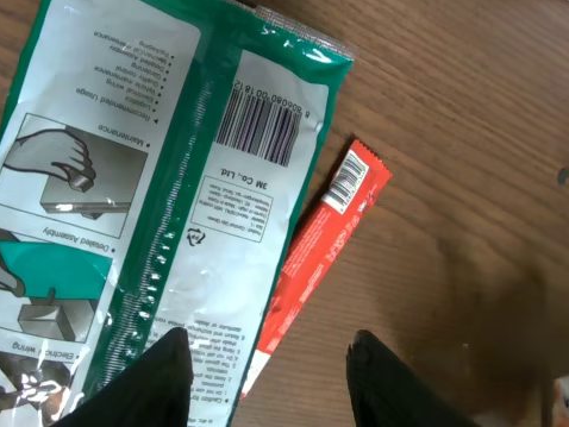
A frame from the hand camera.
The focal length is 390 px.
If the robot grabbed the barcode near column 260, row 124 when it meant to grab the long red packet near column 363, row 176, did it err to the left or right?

Left.

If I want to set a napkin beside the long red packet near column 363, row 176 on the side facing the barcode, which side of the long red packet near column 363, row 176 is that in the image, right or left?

Left.

